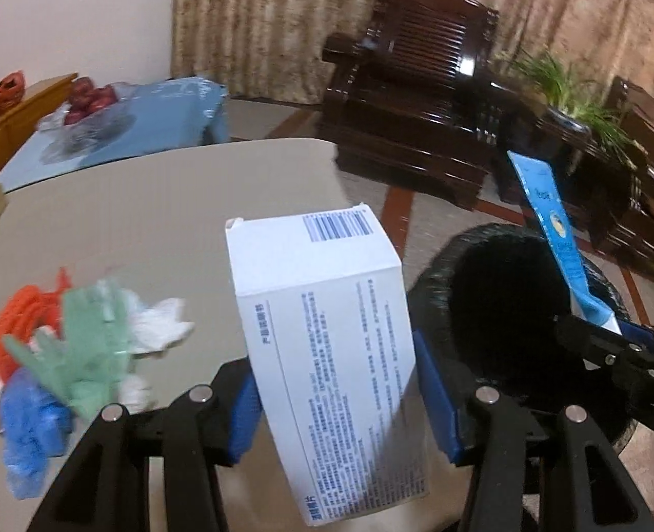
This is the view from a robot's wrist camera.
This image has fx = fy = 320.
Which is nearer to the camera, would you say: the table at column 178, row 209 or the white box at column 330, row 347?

white box

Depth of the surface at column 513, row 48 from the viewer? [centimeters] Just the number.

127.1

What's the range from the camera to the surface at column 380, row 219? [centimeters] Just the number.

121.2

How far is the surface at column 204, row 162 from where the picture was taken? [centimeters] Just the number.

47.0

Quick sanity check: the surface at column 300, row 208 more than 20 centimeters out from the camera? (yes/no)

yes

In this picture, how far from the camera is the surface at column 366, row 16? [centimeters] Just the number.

146.9

